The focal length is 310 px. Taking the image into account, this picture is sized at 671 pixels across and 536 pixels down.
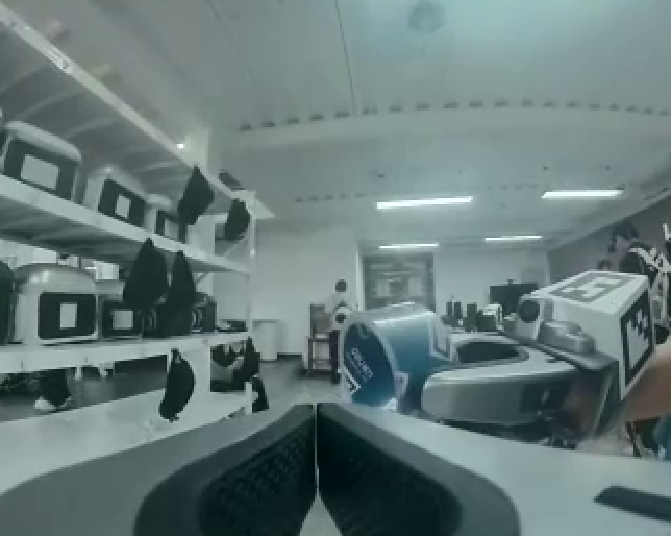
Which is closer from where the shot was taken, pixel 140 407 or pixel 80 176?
pixel 80 176

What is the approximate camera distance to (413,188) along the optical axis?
14.334ft

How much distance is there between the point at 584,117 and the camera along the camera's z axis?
7.966 ft

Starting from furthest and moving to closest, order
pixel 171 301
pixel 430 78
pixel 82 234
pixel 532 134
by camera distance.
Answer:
1. pixel 532 134
2. pixel 430 78
3. pixel 171 301
4. pixel 82 234

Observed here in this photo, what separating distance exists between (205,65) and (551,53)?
2558 mm

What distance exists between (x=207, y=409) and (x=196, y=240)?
1226 mm

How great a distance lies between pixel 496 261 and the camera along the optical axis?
19.045 feet

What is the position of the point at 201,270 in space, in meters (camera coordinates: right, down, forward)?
(-0.826, 0.016, 1.830)

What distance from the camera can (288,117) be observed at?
106.05 inches

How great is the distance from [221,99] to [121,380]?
3190 millimetres

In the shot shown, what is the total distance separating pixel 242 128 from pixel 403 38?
5.550ft

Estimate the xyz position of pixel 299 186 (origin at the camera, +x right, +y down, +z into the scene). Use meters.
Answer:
(-0.486, -1.105, 4.150)

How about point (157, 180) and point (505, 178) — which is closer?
point (157, 180)

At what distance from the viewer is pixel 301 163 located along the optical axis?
350.7cm

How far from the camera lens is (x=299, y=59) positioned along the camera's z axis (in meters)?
1.986

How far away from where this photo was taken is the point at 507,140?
3.024 metres

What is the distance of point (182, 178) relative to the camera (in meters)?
1.525

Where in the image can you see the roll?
[384,357]
